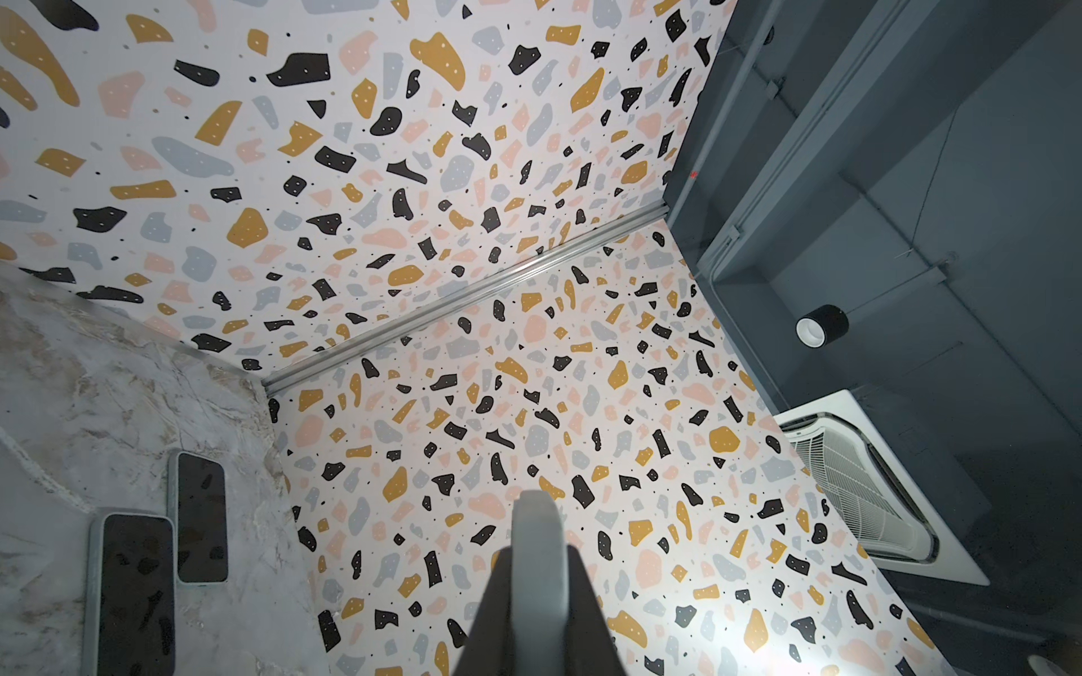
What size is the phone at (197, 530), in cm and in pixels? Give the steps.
Physical size ≈ 14.8 cm
Edges: (195, 454), (200, 584)
Apparent size = √((200 - 195)² + (584 - 454)²) = 130 px
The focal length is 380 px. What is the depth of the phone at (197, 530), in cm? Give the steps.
Depth = focal length × physical size / apparent size = 380 × 14.8 / 130 = 43.3 cm
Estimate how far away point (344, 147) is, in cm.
46.2
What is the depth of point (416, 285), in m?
0.748
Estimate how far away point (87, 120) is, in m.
0.336
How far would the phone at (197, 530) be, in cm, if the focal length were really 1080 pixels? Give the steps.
Depth = focal length × physical size / apparent size = 1080 × 14.8 / 130 = 123.0 cm
